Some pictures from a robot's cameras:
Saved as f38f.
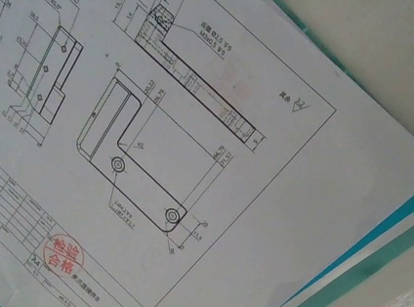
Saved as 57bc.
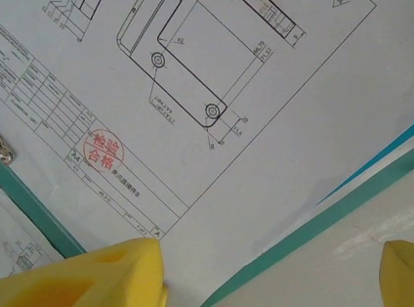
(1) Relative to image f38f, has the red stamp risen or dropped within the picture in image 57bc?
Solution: risen
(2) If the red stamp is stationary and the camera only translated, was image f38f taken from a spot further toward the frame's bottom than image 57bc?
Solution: no
